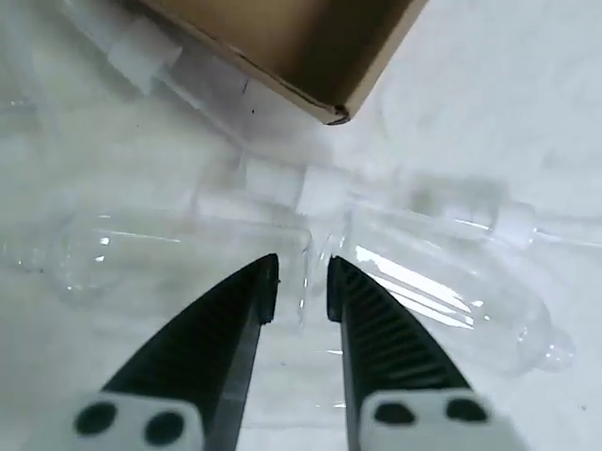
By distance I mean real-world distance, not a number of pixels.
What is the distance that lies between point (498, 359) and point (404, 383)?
0.494 ft

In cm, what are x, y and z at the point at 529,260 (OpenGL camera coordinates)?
(10.7, -1.7, -20.7)

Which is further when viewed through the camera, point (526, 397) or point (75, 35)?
point (526, 397)

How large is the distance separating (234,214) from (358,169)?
6.0 cm

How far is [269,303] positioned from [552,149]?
0.510 ft

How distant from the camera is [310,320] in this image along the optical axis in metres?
0.201

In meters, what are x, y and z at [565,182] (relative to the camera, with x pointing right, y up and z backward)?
(0.122, 0.020, -0.203)

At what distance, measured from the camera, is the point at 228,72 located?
0.183m

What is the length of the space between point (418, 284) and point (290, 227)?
0.067 meters

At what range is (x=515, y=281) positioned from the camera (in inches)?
8.17

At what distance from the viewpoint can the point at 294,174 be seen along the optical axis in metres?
0.173

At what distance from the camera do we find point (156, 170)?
0.185 meters

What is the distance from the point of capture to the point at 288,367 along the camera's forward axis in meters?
0.203

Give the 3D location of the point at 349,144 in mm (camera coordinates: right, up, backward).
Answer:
(18, 37, -192)

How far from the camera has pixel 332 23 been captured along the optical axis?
18.1 centimetres

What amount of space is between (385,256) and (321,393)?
0.074 m

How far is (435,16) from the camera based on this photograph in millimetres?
186

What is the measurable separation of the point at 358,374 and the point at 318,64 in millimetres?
137

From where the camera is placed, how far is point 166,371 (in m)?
0.088
